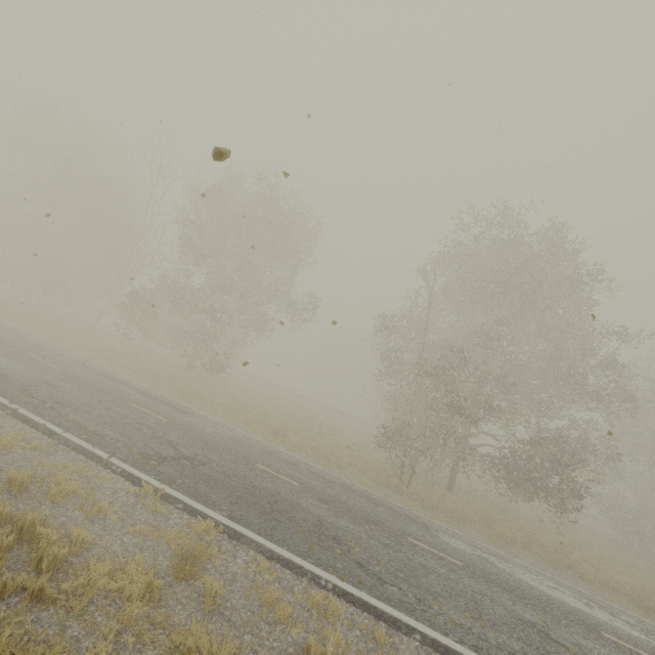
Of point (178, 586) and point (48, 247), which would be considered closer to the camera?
point (178, 586)

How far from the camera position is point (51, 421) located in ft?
26.2

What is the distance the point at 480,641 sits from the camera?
237 inches

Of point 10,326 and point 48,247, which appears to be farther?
point 48,247

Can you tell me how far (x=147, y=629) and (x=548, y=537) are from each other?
2076cm

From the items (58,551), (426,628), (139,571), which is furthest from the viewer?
(426,628)

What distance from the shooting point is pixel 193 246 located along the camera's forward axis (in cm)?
1936

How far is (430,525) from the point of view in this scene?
37.8 ft

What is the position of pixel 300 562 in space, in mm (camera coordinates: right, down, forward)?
(-521, 4513, 6293)

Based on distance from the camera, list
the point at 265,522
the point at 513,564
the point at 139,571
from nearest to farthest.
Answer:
1. the point at 139,571
2. the point at 265,522
3. the point at 513,564

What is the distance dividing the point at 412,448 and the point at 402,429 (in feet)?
3.52

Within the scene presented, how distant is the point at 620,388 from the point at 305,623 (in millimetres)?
18563

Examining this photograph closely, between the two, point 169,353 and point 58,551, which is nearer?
point 58,551

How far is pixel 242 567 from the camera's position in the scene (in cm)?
573

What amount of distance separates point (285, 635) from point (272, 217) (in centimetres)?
2174

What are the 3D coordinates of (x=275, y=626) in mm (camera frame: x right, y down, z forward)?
(-749, 4338, 4746)

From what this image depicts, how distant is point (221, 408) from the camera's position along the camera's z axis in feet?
58.0

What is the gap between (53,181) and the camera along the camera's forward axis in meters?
25.9

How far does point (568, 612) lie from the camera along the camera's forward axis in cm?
863

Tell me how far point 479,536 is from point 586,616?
4.68 m

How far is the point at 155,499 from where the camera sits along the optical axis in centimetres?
666

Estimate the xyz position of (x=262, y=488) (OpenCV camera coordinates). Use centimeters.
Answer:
(-174, 431, 876)
